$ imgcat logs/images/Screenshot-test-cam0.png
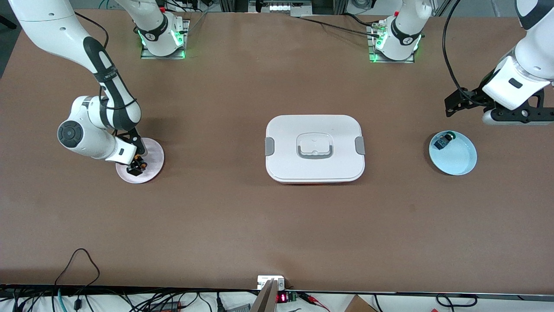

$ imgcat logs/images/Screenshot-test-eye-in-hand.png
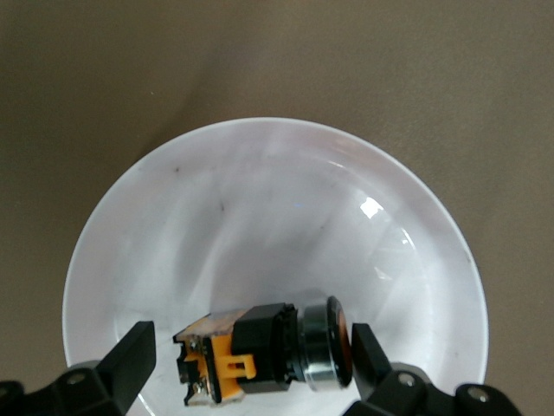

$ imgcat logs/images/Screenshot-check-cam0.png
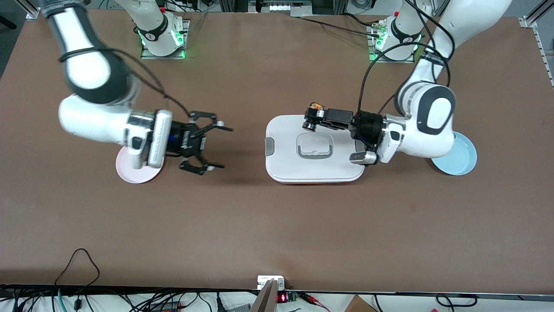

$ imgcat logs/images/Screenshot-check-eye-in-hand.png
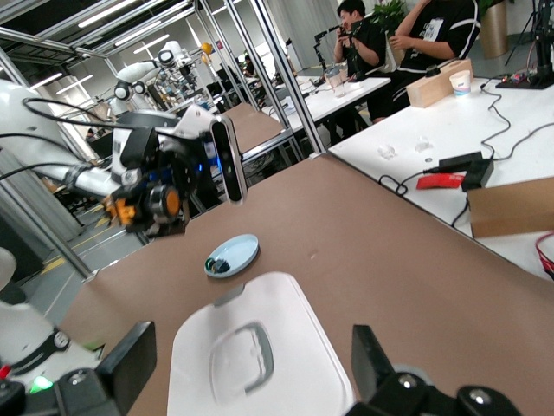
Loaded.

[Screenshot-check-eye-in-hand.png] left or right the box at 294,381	right
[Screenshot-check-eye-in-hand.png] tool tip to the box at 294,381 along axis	21.4cm
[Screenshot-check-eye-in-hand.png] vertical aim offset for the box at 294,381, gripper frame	down 17.1cm
